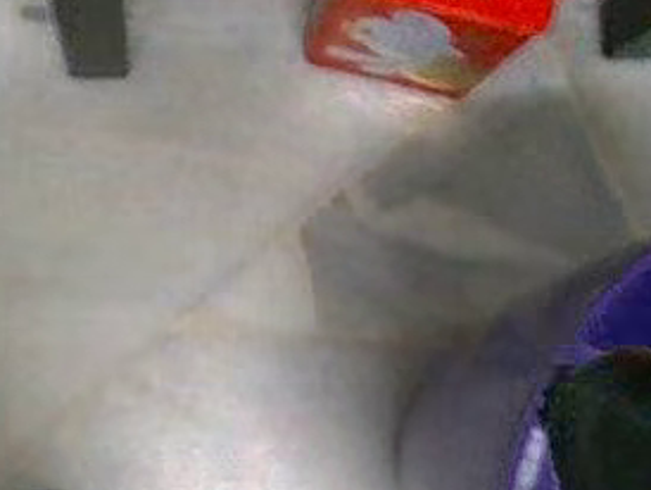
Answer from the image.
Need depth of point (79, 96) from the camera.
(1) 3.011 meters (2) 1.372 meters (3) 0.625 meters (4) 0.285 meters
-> (3) 0.625 meters
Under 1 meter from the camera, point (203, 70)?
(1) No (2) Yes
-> (2) Yes
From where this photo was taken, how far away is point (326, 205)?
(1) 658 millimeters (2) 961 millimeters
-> (1) 658 millimeters
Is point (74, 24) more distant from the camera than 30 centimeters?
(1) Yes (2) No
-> (1) Yes
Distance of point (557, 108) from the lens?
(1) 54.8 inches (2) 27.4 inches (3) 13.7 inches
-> (2) 27.4 inches
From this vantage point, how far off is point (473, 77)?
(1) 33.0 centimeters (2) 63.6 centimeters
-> (2) 63.6 centimeters
